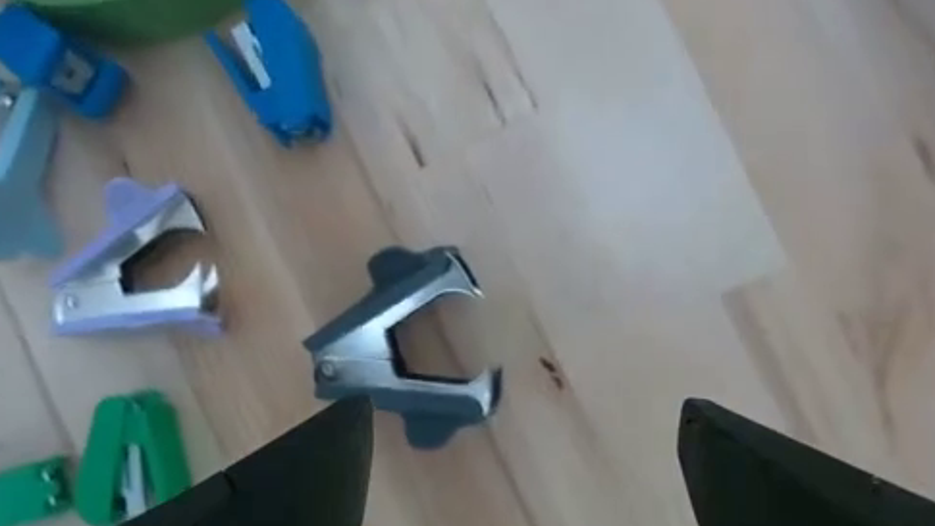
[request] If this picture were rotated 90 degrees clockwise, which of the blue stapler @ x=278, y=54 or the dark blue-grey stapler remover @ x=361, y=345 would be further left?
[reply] the dark blue-grey stapler remover
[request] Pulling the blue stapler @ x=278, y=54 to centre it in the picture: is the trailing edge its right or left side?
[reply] left
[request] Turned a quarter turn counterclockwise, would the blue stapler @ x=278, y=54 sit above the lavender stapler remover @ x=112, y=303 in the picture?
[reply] yes
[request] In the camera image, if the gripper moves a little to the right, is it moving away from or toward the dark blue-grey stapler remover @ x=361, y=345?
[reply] away from
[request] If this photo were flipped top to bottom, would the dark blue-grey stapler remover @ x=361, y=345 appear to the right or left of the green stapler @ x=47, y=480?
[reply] right
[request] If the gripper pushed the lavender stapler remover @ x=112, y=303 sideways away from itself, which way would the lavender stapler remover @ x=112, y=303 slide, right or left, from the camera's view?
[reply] left
